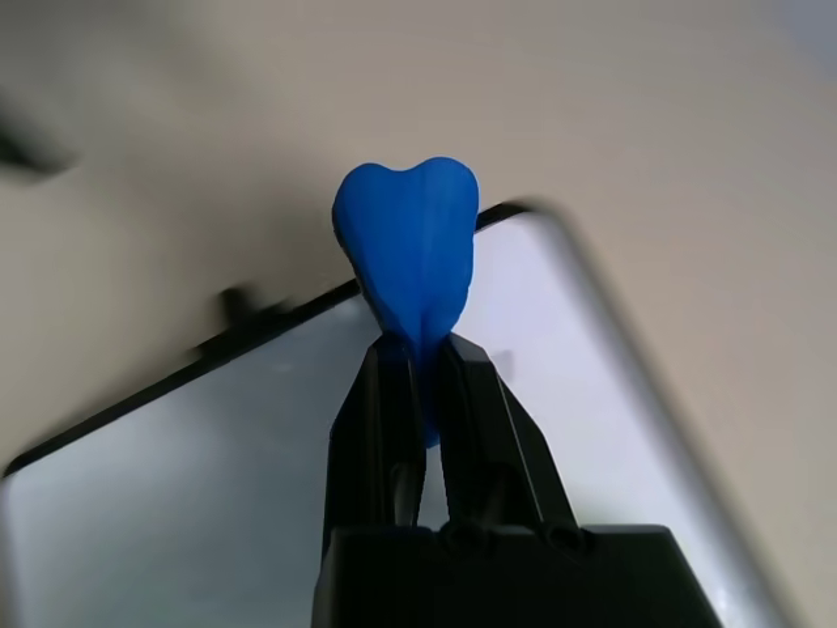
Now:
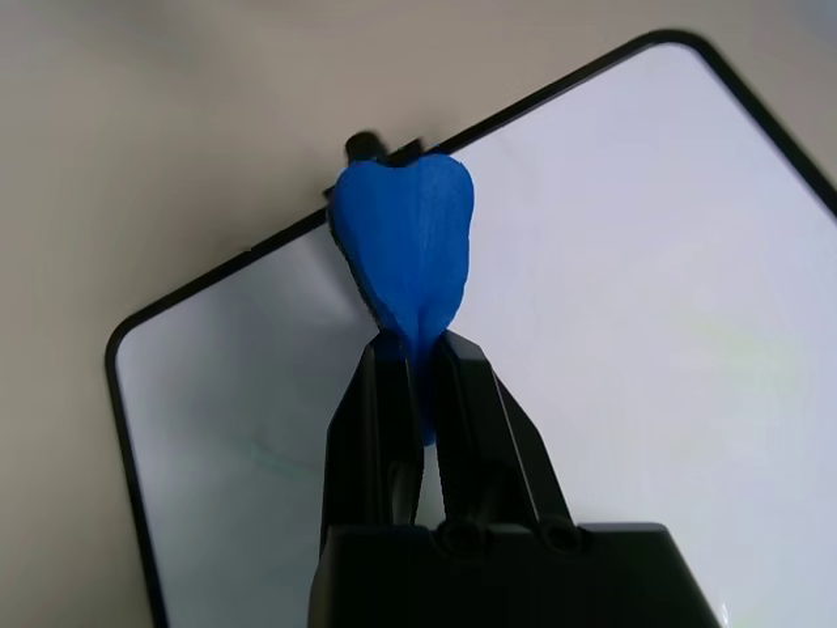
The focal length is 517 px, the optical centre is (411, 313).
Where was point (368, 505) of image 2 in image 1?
on the gripper
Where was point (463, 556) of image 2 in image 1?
on the gripper
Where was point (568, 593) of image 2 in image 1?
on the gripper
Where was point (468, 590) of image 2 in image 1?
on the gripper
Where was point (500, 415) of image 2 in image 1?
on the gripper
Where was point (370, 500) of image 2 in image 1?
on the gripper
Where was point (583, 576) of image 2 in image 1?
on the gripper
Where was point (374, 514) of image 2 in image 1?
on the gripper
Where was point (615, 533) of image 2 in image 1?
on the gripper
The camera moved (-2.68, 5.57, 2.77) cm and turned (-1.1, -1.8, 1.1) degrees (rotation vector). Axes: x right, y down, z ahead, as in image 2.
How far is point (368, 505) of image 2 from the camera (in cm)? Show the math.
Match in image 1: it moves with the camera, so can't triangulate
Depth ≈ 7.5 cm
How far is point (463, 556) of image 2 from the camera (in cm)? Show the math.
Match in image 1: it moves with the camera, so can't triangulate
Depth ≈ 6.7 cm
